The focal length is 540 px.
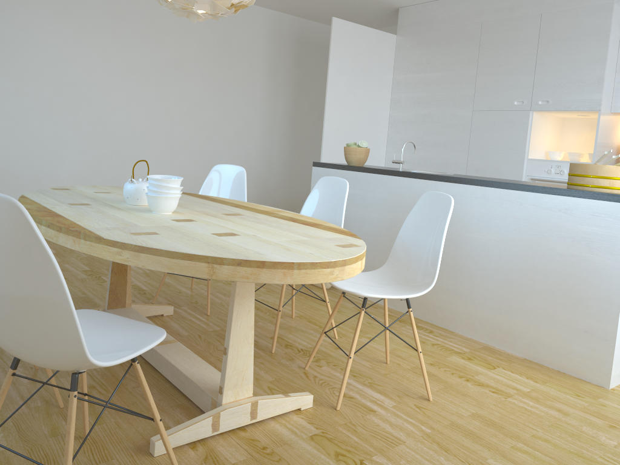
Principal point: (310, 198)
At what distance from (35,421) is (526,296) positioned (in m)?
2.42

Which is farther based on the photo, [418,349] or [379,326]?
[379,326]

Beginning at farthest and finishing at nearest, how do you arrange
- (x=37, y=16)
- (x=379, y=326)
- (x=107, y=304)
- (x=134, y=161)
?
(x=134, y=161) > (x=37, y=16) > (x=379, y=326) > (x=107, y=304)

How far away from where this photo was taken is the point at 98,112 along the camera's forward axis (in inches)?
213

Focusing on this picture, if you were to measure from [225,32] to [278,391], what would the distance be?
15.9 ft

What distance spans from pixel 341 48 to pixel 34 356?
4765 millimetres

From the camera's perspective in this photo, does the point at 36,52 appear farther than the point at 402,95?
No

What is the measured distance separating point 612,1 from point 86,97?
4.79 m

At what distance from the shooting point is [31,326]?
128 cm

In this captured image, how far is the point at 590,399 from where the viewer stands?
2.48m

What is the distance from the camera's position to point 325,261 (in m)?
1.58

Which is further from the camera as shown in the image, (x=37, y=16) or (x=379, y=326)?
(x=37, y=16)

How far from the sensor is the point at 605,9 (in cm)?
433

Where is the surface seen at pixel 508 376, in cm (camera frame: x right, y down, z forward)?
(99, 89, 267)

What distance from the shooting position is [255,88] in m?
6.55

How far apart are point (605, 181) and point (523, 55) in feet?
8.24

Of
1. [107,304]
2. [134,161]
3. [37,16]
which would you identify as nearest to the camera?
[107,304]

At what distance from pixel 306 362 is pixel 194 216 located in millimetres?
948

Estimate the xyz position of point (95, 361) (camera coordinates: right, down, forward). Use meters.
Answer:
(-0.52, 0.39, 1.30)

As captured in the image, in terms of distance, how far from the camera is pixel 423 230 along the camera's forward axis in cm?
251

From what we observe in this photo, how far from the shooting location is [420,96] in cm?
578

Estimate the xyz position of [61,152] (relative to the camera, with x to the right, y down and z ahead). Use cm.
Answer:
(-243, -45, 524)

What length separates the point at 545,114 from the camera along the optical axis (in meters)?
4.95
